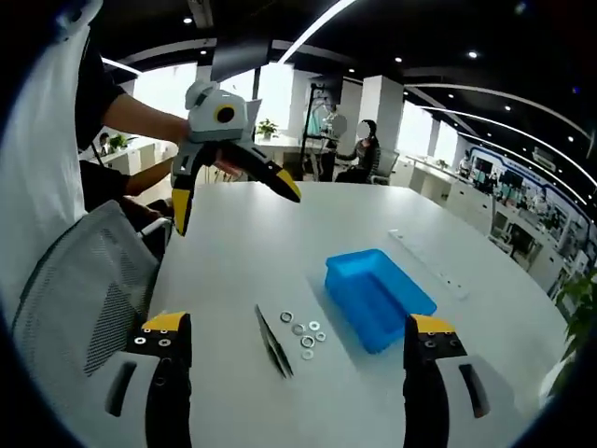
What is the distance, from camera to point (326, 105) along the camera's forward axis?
168.7 cm

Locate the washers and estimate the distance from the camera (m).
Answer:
(307, 341), 0.234 m

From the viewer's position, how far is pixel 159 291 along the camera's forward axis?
0.256 m

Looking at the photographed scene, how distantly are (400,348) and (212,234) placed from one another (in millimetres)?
434

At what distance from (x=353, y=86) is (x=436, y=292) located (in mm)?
5016

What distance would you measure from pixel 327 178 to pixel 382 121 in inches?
89.49

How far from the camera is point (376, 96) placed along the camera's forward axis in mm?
3274

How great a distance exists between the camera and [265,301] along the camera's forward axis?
0.288m

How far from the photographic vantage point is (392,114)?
11.374 feet

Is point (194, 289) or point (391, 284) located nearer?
point (194, 289)

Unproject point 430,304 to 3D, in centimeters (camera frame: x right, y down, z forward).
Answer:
(20.1, 11.7, 23.8)

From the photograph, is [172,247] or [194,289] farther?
[172,247]

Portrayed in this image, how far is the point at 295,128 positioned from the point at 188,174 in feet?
14.235

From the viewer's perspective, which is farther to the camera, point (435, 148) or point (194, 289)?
point (435, 148)

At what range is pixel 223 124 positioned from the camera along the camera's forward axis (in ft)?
0.645

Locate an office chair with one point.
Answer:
[85,290]

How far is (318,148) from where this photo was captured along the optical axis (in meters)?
2.172

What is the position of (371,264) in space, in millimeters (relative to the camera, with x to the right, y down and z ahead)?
(140, 70, 361)

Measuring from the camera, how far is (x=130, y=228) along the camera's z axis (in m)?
0.253
